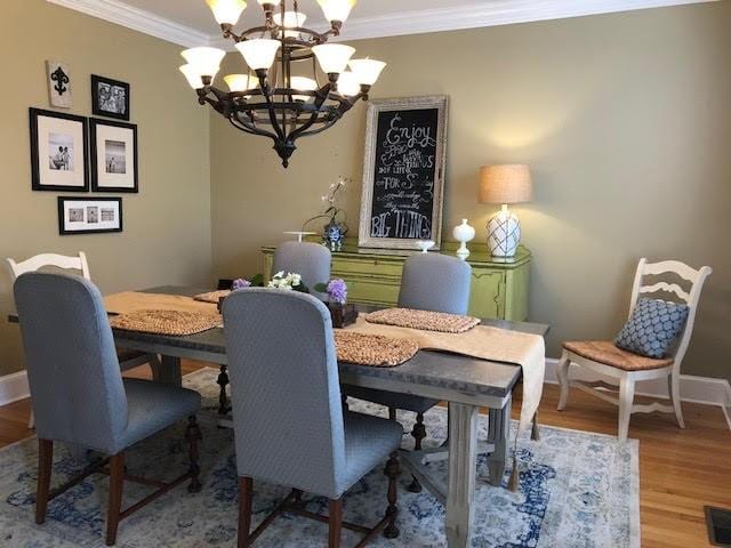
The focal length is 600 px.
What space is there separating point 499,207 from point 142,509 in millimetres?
2941

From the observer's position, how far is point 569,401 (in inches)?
151

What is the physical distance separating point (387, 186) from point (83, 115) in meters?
2.13

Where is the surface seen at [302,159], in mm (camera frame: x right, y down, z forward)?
(-508, -920, 4848)

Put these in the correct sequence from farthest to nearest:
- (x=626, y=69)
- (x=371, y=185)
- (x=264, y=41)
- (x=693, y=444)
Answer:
1. (x=371, y=185)
2. (x=626, y=69)
3. (x=693, y=444)
4. (x=264, y=41)

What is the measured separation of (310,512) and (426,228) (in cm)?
244

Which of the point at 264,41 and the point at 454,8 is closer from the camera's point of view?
the point at 264,41

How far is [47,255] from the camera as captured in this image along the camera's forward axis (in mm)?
3338

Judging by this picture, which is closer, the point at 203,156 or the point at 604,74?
the point at 604,74

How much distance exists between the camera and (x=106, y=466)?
8.83 ft

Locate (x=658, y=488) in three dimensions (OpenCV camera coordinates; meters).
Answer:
(1.32, 0.96, 2.72)

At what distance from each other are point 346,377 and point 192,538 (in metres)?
0.88

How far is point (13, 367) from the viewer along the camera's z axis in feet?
12.4

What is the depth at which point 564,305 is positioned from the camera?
413 centimetres

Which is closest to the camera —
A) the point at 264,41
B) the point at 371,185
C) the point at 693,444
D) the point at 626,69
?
the point at 264,41

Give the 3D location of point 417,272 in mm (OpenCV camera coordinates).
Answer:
(268, -9, 3119)

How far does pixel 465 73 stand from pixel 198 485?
3.18 metres

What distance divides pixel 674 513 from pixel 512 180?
2.08 m

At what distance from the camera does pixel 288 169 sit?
4922 millimetres

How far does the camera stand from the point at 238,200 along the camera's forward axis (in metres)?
5.15

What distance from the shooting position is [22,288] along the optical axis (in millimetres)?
2146

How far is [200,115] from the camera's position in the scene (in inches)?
201

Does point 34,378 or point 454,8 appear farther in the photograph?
point 454,8
